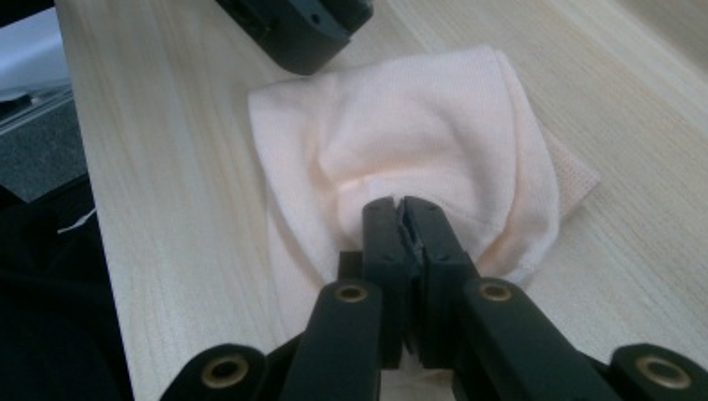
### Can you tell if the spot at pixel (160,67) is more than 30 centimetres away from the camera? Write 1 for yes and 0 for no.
0

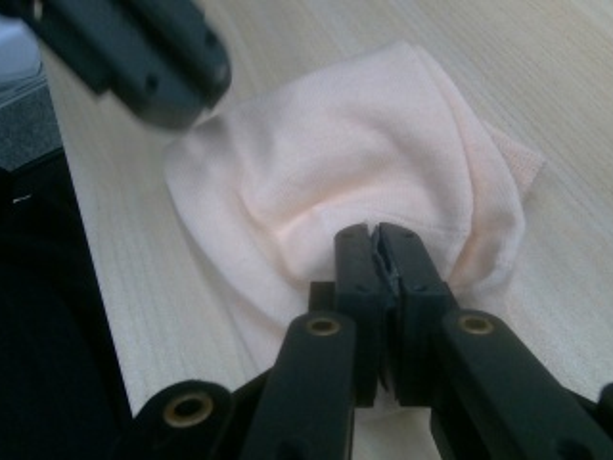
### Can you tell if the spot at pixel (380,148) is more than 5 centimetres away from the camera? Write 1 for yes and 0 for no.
1

